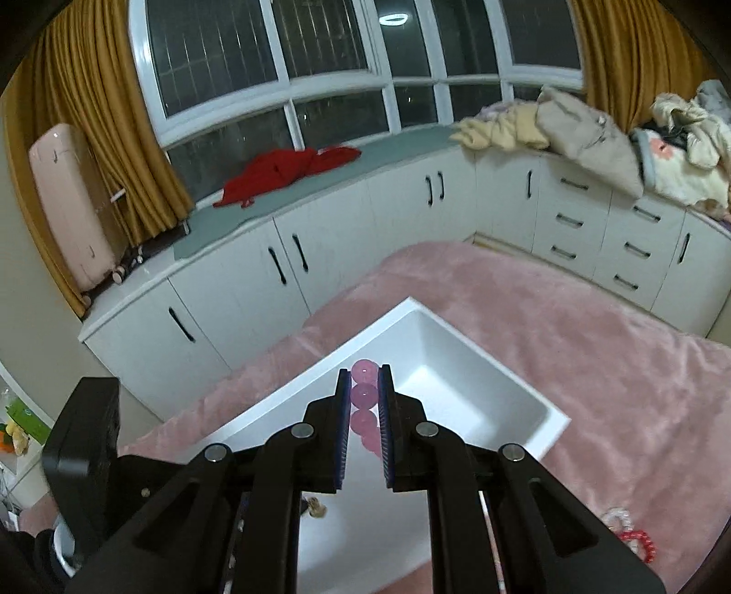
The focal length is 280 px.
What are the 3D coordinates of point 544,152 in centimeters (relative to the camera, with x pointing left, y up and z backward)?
(-74.2, 62.5, -86.8)

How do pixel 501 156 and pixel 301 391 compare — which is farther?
pixel 501 156

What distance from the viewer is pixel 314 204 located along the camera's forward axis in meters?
0.815

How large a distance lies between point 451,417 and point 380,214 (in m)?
0.847

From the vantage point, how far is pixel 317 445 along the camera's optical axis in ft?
0.244

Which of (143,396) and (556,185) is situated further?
(556,185)

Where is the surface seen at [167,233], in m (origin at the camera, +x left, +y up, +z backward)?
(0.741, 0.259, -0.833)

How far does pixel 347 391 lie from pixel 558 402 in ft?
0.843

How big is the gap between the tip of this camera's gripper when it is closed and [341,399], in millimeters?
36

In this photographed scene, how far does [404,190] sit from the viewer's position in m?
1.008

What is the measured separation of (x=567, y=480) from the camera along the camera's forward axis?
0.579ft

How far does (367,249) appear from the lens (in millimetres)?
1027

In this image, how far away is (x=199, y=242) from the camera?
688 mm

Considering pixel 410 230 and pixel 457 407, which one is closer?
pixel 457 407

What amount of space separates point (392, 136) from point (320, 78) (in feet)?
1.822

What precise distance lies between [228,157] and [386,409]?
4.576 feet

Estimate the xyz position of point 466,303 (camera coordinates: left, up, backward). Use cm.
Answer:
(-13.4, 0.0, -35.8)

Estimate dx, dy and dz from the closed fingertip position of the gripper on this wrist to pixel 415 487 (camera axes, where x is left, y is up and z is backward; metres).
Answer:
(-0.013, -0.015, 0.063)

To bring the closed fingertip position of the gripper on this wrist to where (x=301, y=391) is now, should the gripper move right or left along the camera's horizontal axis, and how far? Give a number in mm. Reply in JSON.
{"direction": "left", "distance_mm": 57}

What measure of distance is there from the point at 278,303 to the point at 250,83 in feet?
3.493

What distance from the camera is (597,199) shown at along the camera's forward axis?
79.1 centimetres

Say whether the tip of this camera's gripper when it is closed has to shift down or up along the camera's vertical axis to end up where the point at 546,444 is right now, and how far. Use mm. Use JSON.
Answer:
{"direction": "down", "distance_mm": 58}

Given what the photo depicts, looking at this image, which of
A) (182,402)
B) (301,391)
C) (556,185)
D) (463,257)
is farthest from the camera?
(556,185)

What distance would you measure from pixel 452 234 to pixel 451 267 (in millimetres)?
991

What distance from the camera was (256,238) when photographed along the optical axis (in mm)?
745

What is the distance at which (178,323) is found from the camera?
2.260ft

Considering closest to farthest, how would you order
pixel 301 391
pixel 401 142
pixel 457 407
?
pixel 301 391 < pixel 457 407 < pixel 401 142
